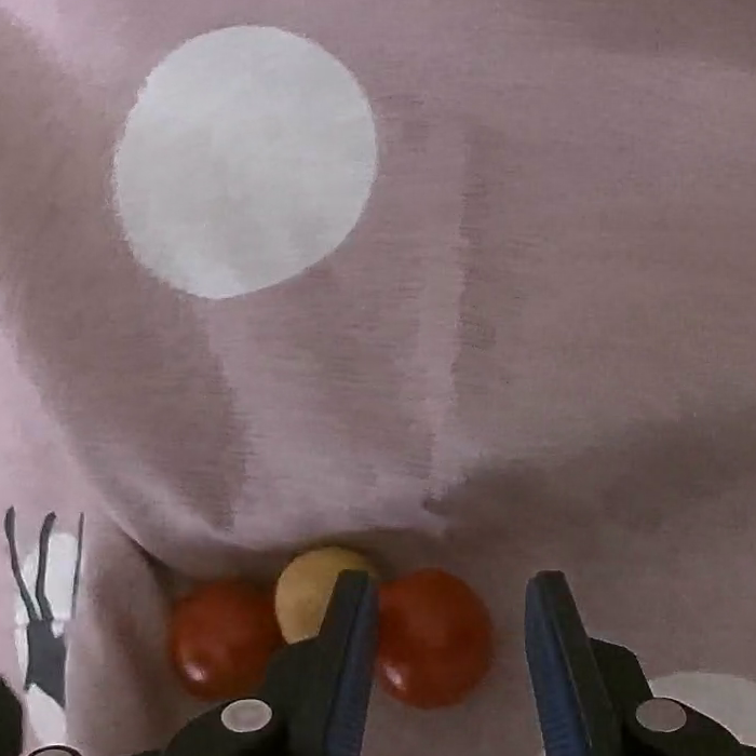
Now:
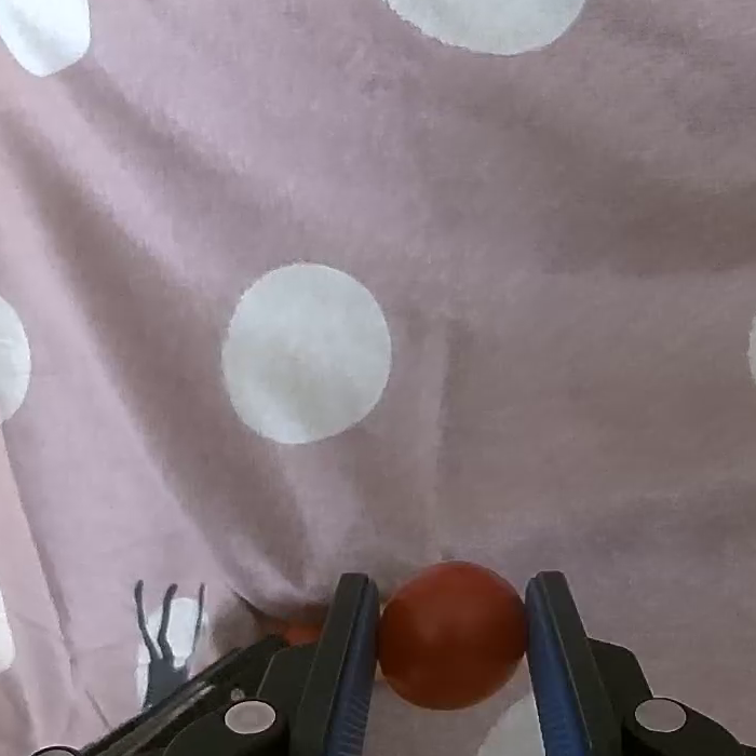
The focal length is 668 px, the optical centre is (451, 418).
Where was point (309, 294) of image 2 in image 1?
[248, 70]
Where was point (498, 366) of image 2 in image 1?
[543, 178]
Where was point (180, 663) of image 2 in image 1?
[60, 627]
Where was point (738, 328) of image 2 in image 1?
out of view
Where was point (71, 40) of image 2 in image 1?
out of view
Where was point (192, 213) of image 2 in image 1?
out of view
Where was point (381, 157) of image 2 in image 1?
out of view
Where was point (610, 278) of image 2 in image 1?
[711, 66]
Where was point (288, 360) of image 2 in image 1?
[212, 169]
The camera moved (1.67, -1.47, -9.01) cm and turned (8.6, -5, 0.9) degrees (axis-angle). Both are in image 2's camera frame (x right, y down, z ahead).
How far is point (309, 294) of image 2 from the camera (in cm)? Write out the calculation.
Match in image 1: (248, 70)
Lens distortion: too large to triangulate
Depth ~ 25.0 cm
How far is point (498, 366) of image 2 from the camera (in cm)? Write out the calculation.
Match in image 1: (543, 178)
Lens distortion: too large to triangulate
Depth ~ 24.0 cm
